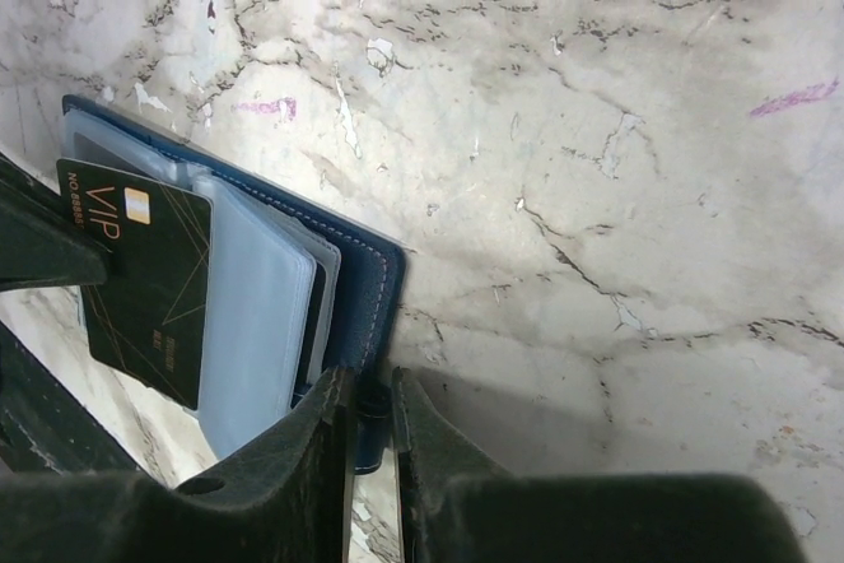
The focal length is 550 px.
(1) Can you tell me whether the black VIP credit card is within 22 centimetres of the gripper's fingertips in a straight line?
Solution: yep
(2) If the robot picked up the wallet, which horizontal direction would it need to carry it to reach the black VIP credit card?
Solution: left
